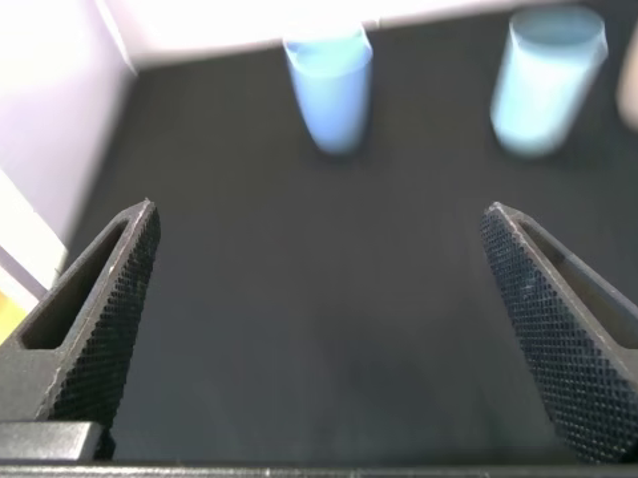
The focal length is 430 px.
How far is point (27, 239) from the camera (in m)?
0.45
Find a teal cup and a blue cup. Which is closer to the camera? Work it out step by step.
Teal cup: pixel (545, 77), depth ≈ 36.0 cm
Blue cup: pixel (330, 86), depth ≈ 40.2 cm
Comparison: 36.0 < 40.2
Closer: teal cup
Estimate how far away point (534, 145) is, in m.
0.41
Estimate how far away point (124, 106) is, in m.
0.61
